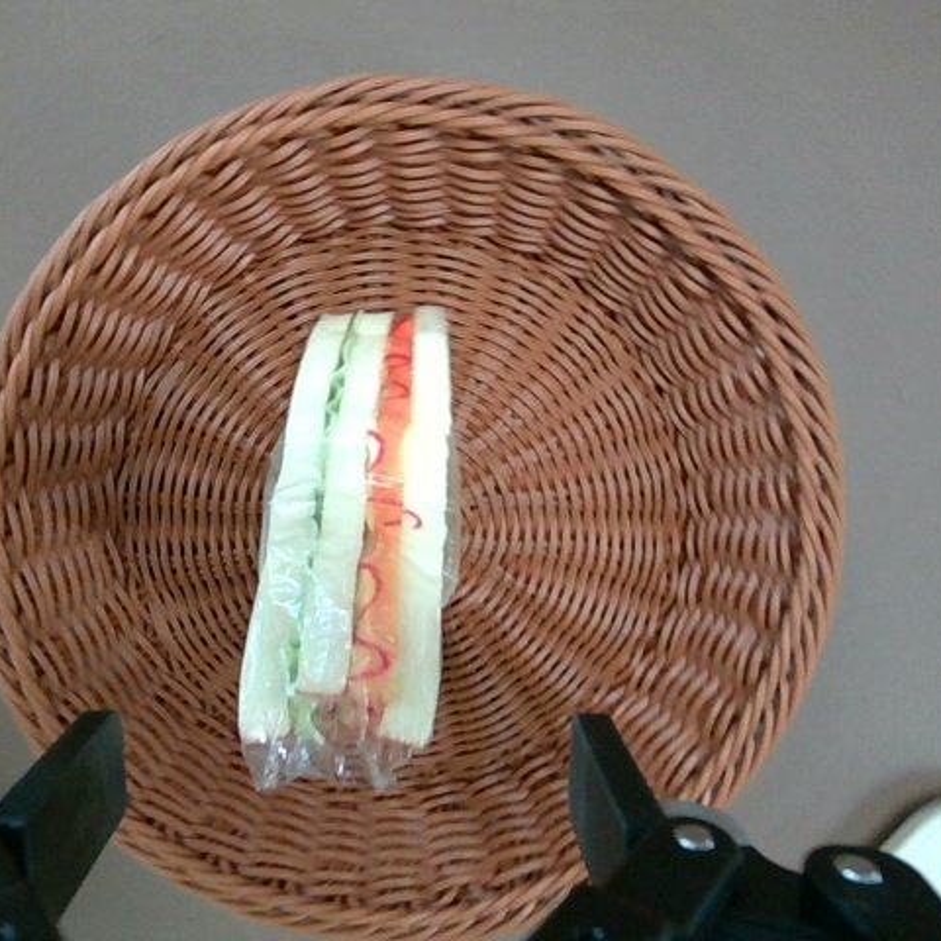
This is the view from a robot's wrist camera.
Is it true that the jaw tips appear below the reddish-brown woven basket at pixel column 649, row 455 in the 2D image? Yes.
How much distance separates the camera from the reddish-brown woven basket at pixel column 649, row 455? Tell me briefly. Estimated at 11.5 inches.
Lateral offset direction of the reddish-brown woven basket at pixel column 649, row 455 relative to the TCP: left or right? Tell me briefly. Right, as far as I can tell.
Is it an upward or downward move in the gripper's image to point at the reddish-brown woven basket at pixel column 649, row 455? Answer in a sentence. Shift up, then it points at the reddish-brown woven basket at pixel column 649, row 455.
